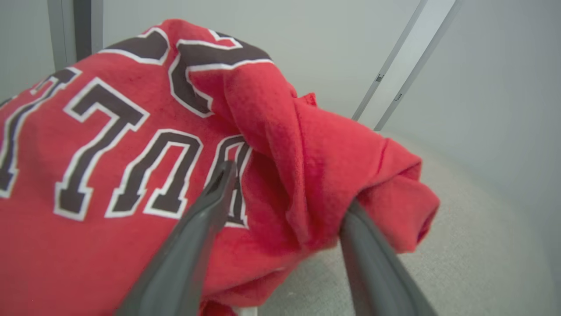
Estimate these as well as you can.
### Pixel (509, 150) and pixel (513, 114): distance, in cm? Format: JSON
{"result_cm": 11}

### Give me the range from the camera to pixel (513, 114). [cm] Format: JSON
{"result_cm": 59}

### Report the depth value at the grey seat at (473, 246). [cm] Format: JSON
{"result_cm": 30}

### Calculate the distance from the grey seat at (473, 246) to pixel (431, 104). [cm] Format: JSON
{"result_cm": 60}

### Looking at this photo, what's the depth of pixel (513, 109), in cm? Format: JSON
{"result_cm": 59}

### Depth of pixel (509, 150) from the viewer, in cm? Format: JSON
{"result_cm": 62}

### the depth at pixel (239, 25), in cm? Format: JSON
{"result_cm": 53}

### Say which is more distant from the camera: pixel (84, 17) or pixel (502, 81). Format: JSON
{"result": "pixel (502, 81)"}

